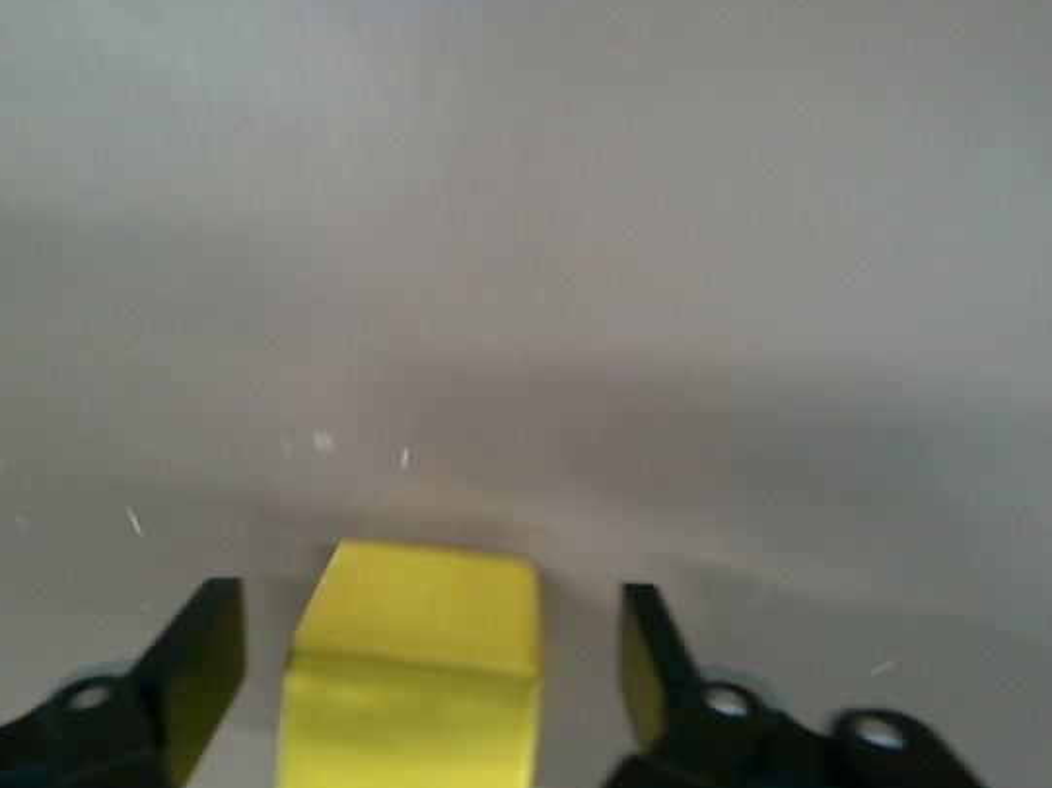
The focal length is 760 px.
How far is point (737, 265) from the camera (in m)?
0.18
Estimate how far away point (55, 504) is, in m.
0.20
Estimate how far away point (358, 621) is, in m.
0.15
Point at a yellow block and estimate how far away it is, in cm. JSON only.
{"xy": [415, 666], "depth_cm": 13.9}
